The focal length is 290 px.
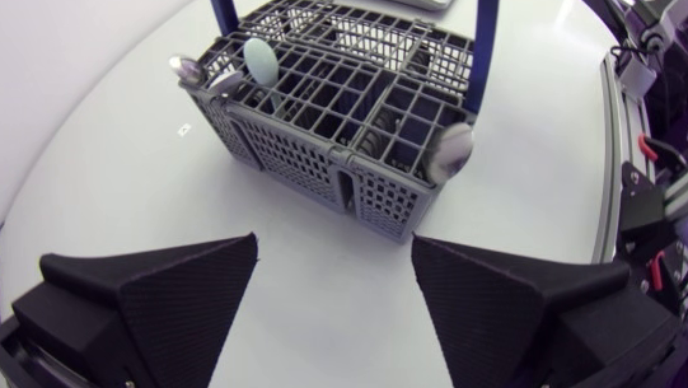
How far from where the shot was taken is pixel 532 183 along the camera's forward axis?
265 millimetres

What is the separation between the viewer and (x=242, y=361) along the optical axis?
216mm

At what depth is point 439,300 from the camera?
0.290ft

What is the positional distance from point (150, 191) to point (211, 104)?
0.176 meters

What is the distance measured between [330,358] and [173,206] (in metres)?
0.228

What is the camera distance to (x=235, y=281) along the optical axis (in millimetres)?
90

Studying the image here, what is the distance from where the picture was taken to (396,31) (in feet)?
0.666

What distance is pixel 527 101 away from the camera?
311 mm

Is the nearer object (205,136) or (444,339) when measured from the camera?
(444,339)

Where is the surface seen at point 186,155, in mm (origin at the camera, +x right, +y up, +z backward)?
(-192, 43, -313)

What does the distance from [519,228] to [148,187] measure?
42.0 cm

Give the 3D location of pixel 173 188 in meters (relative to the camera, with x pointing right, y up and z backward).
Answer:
(-0.198, 0.002, -0.295)

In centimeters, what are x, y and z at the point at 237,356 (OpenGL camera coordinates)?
(-9.4, -14.9, -21.8)

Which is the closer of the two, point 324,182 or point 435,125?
point 435,125

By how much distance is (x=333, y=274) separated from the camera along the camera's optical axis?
24.7 cm

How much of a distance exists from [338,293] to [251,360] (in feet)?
0.335

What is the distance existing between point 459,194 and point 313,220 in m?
0.144

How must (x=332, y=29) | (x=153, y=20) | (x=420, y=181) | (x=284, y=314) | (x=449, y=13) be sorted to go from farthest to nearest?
1. (x=153, y=20)
2. (x=449, y=13)
3. (x=284, y=314)
4. (x=332, y=29)
5. (x=420, y=181)

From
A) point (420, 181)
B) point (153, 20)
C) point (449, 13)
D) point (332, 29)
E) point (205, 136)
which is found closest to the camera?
point (420, 181)

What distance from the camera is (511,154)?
0.282 metres

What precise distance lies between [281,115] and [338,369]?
20.7 cm

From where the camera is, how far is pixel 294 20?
219 mm
